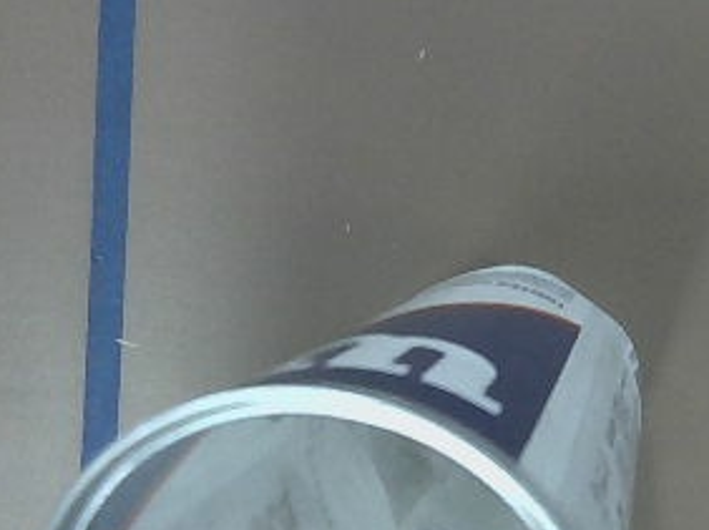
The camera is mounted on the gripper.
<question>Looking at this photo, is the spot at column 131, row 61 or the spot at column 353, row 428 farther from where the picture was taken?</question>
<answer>It's the spot at column 131, row 61.</answer>
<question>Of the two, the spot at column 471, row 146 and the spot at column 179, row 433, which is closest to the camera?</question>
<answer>The spot at column 179, row 433 sits closer.</answer>
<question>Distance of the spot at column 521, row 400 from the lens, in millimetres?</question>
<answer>The camera is 176 mm from the spot at column 521, row 400.</answer>
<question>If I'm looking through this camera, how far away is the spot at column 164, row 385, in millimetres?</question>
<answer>Around 343 mm.</answer>
